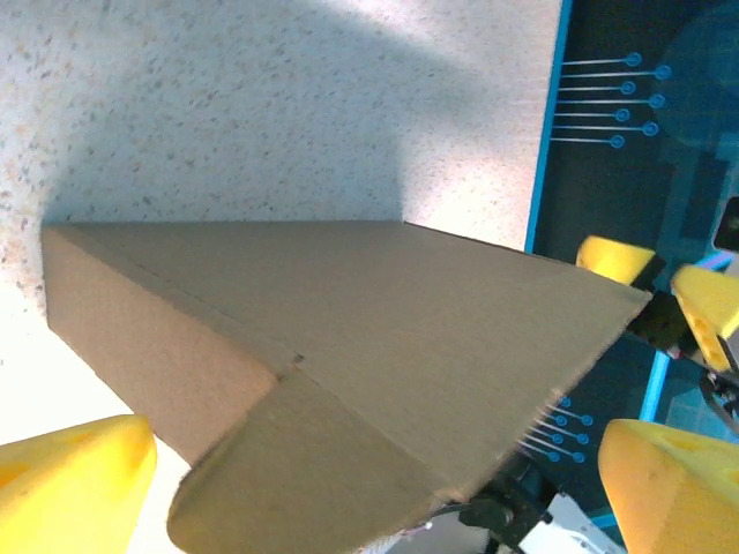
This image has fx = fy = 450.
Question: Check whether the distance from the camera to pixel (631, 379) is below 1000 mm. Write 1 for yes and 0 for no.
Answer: 1

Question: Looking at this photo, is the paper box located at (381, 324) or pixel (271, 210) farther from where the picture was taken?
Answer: pixel (271, 210)

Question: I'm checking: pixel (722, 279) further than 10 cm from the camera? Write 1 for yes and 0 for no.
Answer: 1

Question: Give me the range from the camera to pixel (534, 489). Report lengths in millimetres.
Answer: 479 mm

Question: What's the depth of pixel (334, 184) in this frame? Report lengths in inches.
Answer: 13.3 in

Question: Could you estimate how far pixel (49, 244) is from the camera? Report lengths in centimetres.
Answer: 19.2 cm

